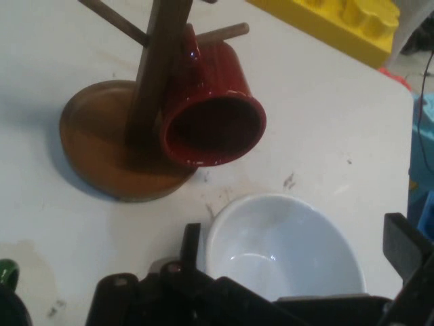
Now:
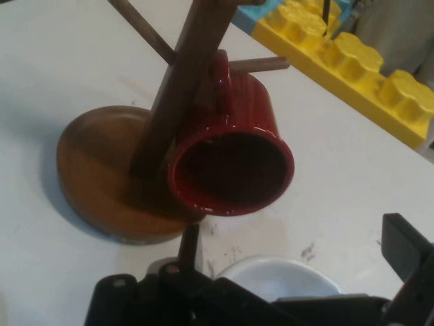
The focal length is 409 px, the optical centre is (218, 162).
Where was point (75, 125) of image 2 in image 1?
[69, 107]
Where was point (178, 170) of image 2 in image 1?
[168, 135]
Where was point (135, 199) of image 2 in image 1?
[135, 164]
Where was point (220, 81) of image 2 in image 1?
[192, 54]
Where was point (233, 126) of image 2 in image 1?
[209, 93]
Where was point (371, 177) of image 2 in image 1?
[338, 104]
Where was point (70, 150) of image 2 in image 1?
[71, 131]
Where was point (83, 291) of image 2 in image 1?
[110, 246]
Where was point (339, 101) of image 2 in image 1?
[303, 35]
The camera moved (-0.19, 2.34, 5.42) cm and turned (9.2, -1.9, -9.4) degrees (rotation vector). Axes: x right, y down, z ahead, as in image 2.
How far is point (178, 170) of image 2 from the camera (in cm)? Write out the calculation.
Same point in image 1: (168, 135)
Lens distortion: small
Without the rotation = (168, 135) rotated by (-9.2, 1.9, 9.4) degrees = (181, 194)
Shift in y = 194 - 170 = 24 px
Pixels from centre = 194 - 162 = 32 px
Depth = (focal length * move down - pixels from centre * move ahead) / shift = (409 * 2.34 - 32 * 5.42) / 24 = (957.06 - 173.44) / 24 = 783.62 / 24 = 32.7 cm
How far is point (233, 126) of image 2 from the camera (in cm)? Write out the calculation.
Same point in image 1: (209, 93)
Lens distortion: small
Without the rotation = (209, 93) rotated by (-9.2, 1.9, 9.4) degrees = (228, 160)
Shift in y = 160 - 126 = 34 px
Pixels from centre = 160 - 162 = -2 px
Depth = (focal length * move down - pixels from centre * move ahead) / shift = (409 * 2.34 - (-2) * 5.42) / 34 = (957.06 - (-10.84)) / 34 = 967.9 / 34 = 28.5 cm
